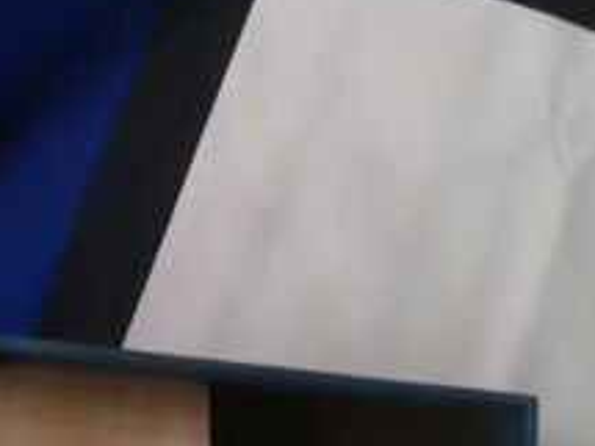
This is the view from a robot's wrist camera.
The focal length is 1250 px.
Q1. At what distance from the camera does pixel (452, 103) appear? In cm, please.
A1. 36.5 cm

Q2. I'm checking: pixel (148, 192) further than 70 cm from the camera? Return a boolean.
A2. false

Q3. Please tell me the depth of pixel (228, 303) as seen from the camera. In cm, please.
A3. 34.5 cm

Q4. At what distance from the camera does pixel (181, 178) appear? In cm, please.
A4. 35.0 cm

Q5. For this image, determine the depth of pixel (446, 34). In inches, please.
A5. 14.5 in

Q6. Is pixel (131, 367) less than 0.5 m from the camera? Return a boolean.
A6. true

